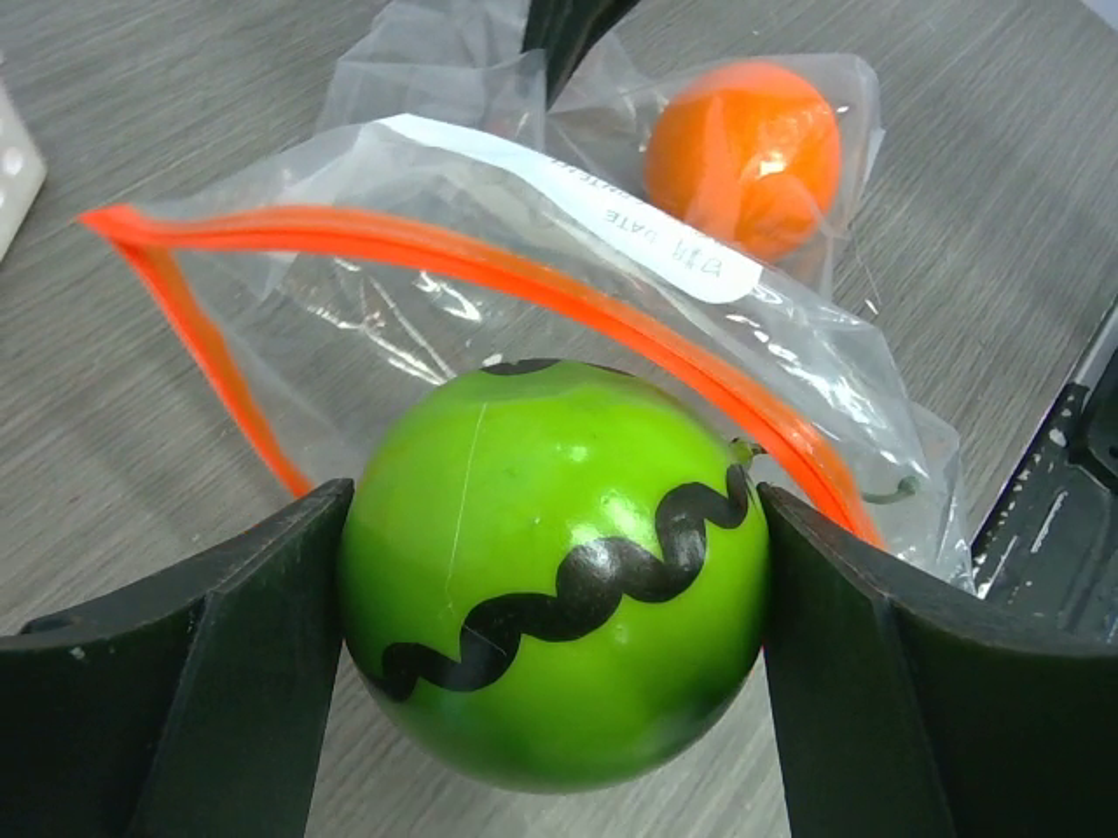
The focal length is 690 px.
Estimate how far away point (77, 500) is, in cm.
21.2
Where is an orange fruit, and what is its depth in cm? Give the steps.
Position in the image: (743, 157)
Edges: (664, 110), (833, 195)
Size in the image = sqrt((833 - 664)**2 + (195 - 110)**2) = 189 px
Real size ~ 7.2 cm
Depth = focal length * real size / size in the image = 690 * 7.2 / 189 = 26.3 cm
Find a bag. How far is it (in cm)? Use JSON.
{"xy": [308, 313], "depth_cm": 25.3}
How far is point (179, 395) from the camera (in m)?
0.23
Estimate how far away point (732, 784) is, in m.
0.23
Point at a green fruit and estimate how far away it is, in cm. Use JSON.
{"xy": [552, 632], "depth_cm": 9.7}
